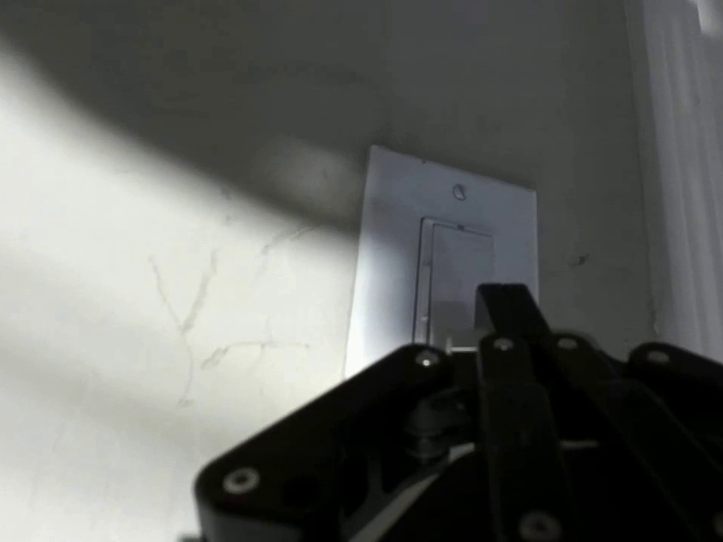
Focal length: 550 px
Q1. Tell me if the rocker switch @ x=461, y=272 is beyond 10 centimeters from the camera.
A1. Yes.

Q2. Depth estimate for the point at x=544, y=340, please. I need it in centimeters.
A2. 13.0 centimeters.

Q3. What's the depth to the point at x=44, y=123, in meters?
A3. 0.192 meters.

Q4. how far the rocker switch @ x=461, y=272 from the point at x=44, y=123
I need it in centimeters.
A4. 15.6 centimeters.

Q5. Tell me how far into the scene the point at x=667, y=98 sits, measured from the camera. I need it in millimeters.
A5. 297 millimeters.

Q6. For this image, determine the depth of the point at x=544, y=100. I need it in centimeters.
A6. 26.9 centimeters.

